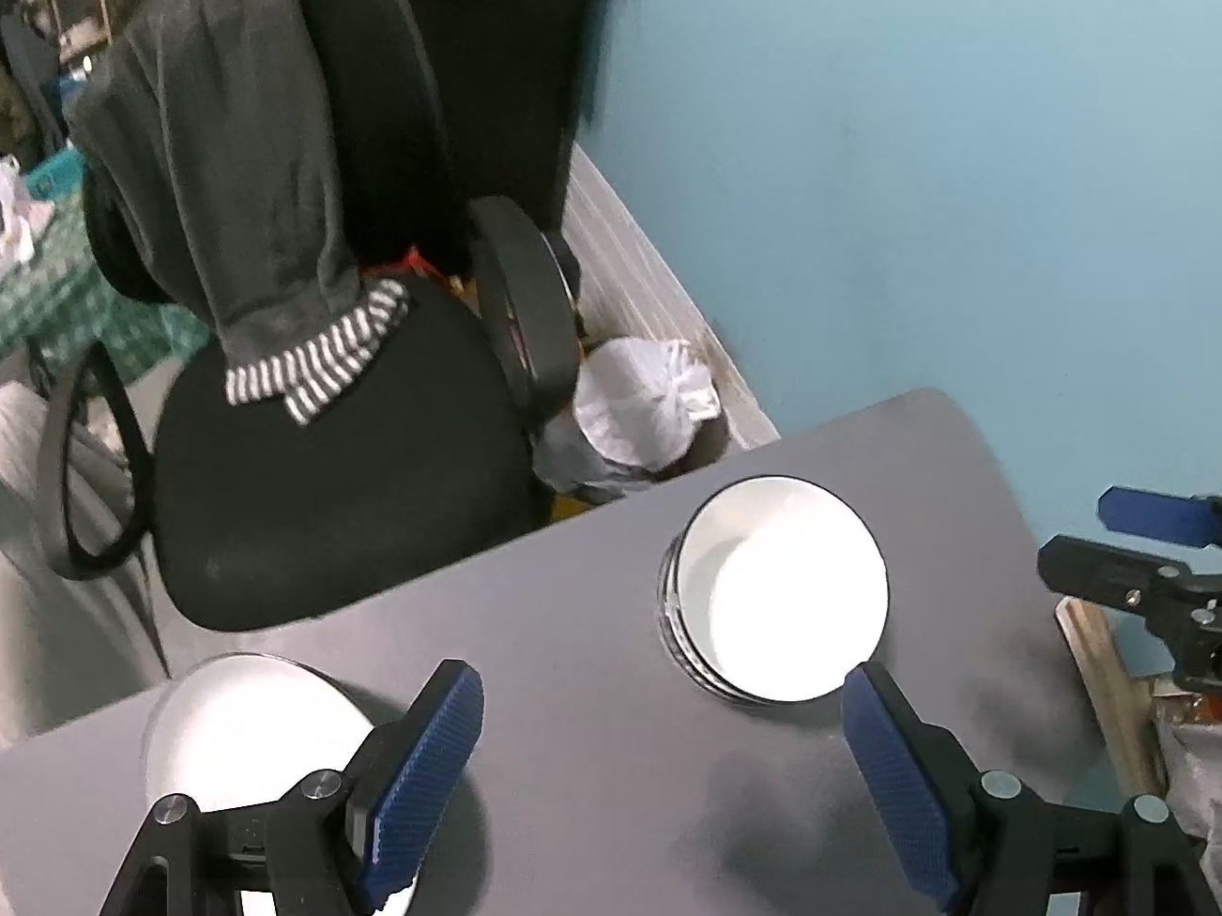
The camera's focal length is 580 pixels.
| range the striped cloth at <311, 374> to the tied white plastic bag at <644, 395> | 434 mm |
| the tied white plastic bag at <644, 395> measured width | 193 mm |
